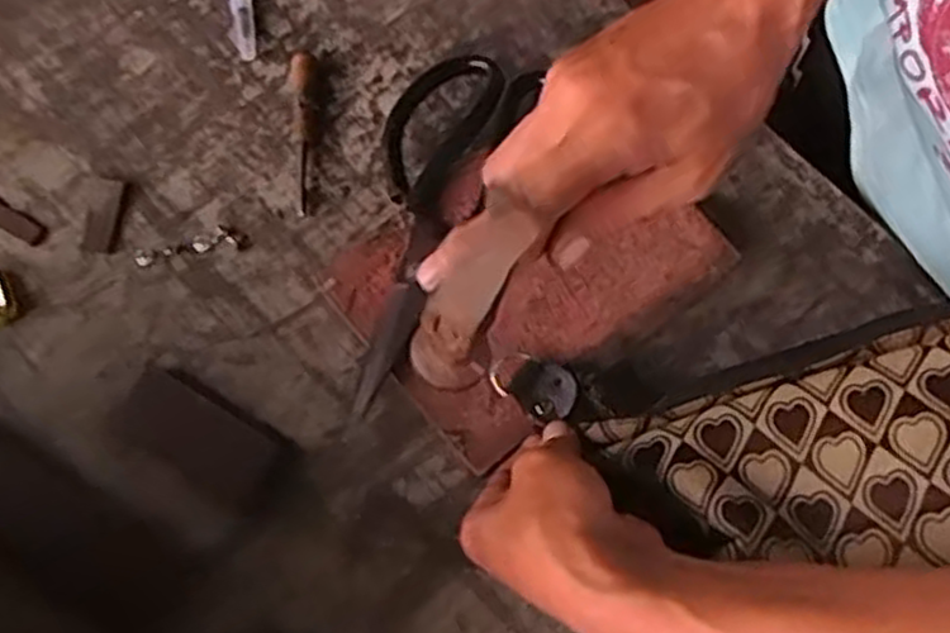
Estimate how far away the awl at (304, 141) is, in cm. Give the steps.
Opposite edges: (303, 50), (302, 216)
Real size ~ 9.3 cm
Size in the image = sqrt((303 - 302)**2 + (216 - 50)**2) = 166 px
Focal length ~ 890 px
Distance = focal length * real size / size in the image = 890 * 9.3 / 166 = 49.9 cm
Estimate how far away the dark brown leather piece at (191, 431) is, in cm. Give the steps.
Opposite edges: (128, 392), (273, 485)
Real size ~ 8.8 cm
Size in the image = sqrt((273 - 128)**2 + (485 - 392)**2) = 172 px
Distance = focal length * real size / size in the image = 890 * 8.8 / 172 = 45.5 cm
